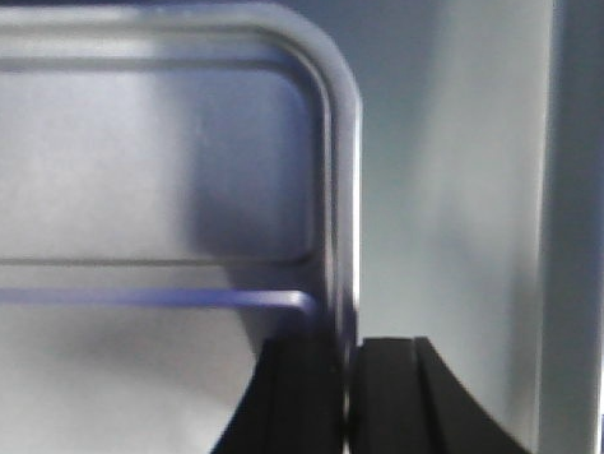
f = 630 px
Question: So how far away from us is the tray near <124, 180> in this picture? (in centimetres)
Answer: about 11.6 centimetres

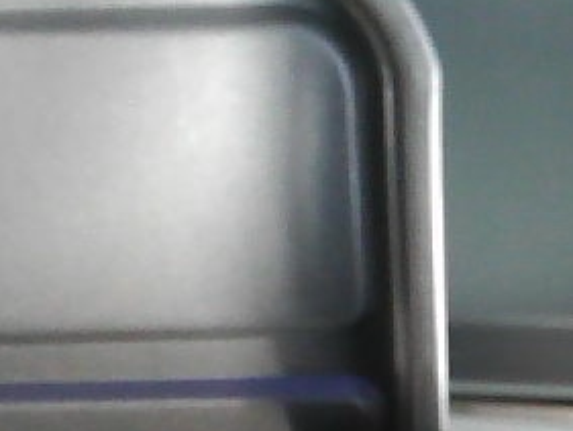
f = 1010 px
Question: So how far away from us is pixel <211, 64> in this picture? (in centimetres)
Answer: about 11.9 centimetres

